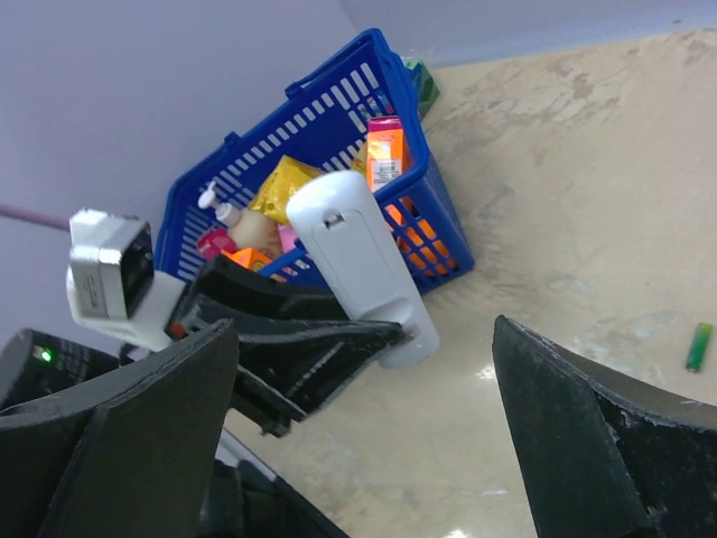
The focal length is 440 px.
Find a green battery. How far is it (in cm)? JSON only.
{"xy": [692, 364], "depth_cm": 36.7}
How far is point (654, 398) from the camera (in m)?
0.080
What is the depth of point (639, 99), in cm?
52.0
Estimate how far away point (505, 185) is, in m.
0.576
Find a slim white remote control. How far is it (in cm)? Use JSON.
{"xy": [334, 215], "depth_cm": 22.1}
